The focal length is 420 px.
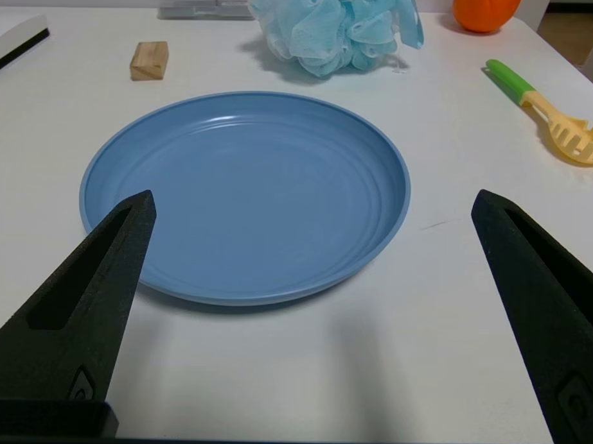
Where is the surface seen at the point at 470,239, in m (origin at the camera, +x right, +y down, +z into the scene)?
(0.106, 0.011, 0.260)

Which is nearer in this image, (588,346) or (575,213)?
(588,346)

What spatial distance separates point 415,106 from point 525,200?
5.34 inches

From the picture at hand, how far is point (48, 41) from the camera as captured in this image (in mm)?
468

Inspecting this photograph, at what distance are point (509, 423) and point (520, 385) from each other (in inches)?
0.80

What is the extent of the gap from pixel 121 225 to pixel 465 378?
0.17 meters

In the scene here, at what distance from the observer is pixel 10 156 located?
0.31 meters

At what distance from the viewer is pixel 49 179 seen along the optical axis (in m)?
0.29

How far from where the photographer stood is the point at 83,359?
0.07 meters

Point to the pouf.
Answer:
(335, 28)

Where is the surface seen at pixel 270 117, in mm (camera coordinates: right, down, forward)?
(-21, -83, 330)

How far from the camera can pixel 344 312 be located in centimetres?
21.8

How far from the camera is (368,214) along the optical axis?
0.853ft

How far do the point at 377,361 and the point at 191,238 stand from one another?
12.5 centimetres

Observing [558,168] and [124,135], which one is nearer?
[124,135]

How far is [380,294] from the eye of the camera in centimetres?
22.7

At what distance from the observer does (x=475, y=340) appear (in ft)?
0.69

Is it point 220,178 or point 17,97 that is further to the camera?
point 17,97
